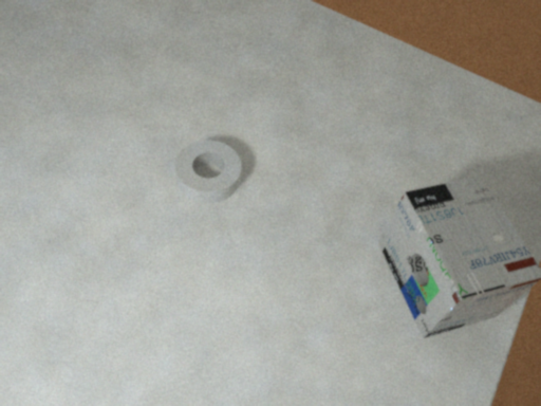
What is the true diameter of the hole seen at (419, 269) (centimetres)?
2.8 centimetres

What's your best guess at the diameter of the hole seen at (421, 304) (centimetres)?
1.6 centimetres

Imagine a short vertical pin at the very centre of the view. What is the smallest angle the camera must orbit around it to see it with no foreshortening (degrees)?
56 deg

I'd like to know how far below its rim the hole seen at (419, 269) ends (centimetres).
1.2 centimetres

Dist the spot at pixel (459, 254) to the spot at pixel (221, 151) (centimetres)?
25.0 centimetres

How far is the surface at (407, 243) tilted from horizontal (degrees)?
90 deg

